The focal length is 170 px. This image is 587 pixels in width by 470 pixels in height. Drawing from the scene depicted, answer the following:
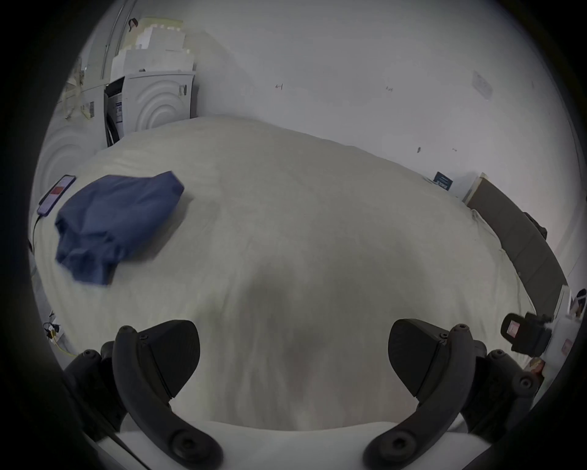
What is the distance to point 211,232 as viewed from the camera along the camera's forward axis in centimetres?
21.2

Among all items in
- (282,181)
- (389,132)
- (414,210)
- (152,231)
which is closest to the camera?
(152,231)

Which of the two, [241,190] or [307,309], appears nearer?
[307,309]

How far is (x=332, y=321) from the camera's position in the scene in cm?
16.6

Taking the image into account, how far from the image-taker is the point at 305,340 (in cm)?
14.7

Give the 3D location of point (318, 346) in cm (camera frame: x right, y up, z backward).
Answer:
(2.3, -10.7, -14.4)

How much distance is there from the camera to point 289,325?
156mm

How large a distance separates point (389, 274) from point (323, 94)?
1.058 m

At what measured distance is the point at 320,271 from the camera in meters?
0.211

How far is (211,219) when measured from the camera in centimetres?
22.8

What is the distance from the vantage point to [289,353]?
0.442ft

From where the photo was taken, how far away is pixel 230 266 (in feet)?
0.612

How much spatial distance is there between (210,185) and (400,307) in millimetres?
362

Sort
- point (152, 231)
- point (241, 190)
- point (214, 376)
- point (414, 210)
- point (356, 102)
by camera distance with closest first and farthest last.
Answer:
point (214, 376) < point (152, 231) < point (241, 190) < point (414, 210) < point (356, 102)

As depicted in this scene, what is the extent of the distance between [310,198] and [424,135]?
3.578 ft

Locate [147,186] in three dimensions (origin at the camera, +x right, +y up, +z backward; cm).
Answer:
(-20.4, 6.8, -17.8)

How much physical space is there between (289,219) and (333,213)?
0.290 ft

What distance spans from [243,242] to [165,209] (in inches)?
4.34

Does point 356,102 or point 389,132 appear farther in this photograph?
point 389,132

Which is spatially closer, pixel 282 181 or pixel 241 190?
pixel 241 190

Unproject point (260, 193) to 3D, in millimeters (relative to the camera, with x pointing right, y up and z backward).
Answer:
(-59, 74, -299)

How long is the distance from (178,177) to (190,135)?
33.7cm

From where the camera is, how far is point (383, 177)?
57.8 centimetres
